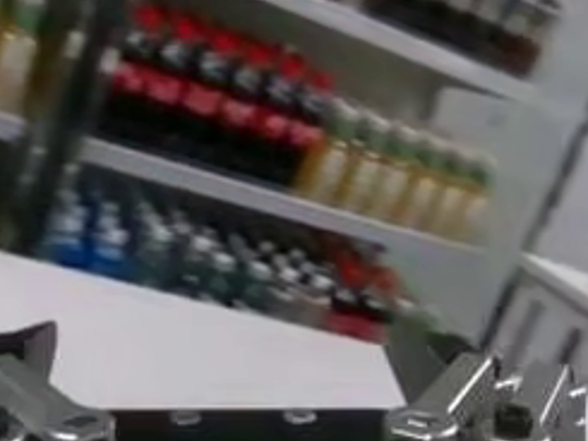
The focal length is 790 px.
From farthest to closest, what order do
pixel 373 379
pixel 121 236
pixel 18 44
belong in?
pixel 121 236 > pixel 18 44 > pixel 373 379

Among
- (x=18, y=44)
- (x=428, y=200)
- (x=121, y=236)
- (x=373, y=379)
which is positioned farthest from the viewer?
(x=428, y=200)

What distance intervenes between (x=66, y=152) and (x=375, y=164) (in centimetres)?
62.3

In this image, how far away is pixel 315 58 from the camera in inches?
70.35

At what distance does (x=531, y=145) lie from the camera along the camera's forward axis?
167.5cm

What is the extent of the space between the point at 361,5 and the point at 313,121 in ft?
0.772

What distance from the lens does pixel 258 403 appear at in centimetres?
54.8

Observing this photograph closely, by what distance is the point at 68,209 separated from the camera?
139.7cm

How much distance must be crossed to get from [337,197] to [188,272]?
12.84 inches

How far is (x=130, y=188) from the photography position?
61.85 inches

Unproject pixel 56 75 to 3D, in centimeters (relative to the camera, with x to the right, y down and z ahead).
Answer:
(-36.4, -22.1, 116.1)

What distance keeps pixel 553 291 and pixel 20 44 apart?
3.371ft

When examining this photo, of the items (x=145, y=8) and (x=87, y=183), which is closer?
(x=145, y=8)

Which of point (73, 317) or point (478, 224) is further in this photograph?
point (478, 224)

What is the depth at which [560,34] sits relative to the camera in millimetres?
1660

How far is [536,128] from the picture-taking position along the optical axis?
1.673m

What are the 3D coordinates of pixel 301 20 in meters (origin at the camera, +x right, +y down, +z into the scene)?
(0.014, -0.437, 1.705)

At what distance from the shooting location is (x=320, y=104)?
1.477 meters

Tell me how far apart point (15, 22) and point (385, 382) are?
86.1 centimetres

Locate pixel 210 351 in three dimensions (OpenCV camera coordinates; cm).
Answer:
(-6.3, 9.4, 58.4)

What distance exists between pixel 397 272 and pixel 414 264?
42 millimetres

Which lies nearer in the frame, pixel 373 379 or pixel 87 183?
pixel 373 379

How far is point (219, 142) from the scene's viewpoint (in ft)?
4.677
